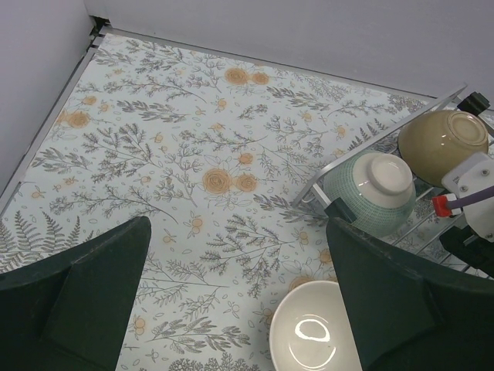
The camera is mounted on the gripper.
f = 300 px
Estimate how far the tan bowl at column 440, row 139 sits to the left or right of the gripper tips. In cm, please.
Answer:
It comes to 24.9 cm to the right.
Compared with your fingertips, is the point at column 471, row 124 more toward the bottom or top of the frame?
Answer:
The point at column 471, row 124 is closer to the top edge than the fingertips.
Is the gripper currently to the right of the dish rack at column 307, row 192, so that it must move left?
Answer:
no
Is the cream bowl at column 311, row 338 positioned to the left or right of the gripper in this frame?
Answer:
I'd say right.
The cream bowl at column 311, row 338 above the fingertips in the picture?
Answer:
No.
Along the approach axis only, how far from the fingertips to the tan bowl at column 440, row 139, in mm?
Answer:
Estimated 206 mm.
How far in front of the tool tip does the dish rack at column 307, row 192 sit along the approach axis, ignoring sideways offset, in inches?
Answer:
Approx. 5.9 in.
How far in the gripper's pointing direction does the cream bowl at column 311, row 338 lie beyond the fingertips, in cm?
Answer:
Close to 0.7 cm.
